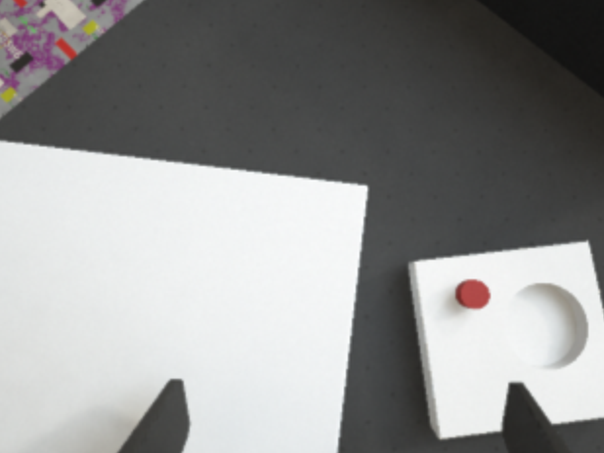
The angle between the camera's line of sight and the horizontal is 82 degrees.
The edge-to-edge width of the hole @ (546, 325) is 1 in.
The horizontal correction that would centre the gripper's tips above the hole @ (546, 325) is 3 in.
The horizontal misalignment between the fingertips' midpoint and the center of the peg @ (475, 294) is 2 in.
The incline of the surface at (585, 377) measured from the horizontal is 0 degrees.
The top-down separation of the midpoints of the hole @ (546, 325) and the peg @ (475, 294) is 1 in.
